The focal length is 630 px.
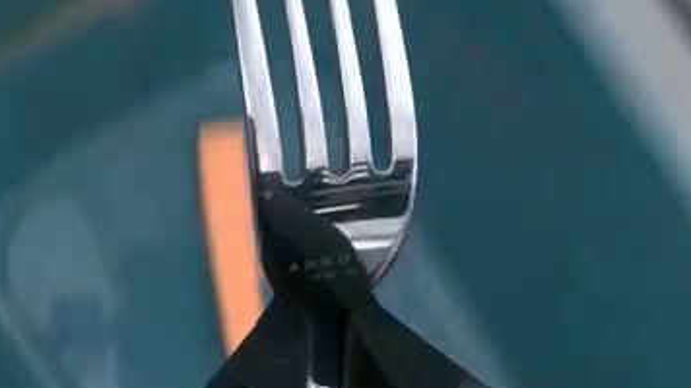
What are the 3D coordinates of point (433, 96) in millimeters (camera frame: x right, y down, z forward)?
(27, -30, 203)

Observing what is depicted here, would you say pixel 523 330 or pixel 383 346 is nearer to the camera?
pixel 383 346

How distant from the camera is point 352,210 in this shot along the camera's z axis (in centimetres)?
10.2

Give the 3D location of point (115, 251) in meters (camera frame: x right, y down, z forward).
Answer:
(-0.085, 0.021, 0.224)

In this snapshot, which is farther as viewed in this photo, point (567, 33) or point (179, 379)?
point (179, 379)

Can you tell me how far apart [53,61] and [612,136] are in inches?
5.80

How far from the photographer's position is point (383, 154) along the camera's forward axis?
4.11 inches

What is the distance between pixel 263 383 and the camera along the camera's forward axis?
7.1 centimetres

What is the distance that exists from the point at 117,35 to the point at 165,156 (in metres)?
0.062

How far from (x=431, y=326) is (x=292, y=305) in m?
0.164

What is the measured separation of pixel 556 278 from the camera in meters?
0.206

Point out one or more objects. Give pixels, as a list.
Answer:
- tines (303, 49)

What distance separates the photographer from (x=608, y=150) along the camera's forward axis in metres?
0.163

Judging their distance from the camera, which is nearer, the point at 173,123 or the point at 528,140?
the point at 528,140

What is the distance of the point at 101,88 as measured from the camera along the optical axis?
0.200m

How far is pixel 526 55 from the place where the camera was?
16.6 cm

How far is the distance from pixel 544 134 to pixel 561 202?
2.2 cm

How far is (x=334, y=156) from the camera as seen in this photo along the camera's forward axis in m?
0.103
